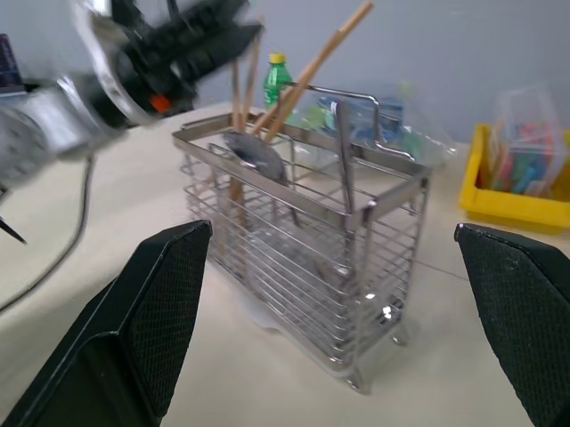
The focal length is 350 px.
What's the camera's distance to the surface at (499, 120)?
About 16.9 in

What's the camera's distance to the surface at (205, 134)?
About 12.1 in

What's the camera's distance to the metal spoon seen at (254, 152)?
About 8.8 in

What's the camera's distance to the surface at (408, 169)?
About 8.7 in

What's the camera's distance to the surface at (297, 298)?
About 9.7 in

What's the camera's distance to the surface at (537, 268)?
About 2.7 in

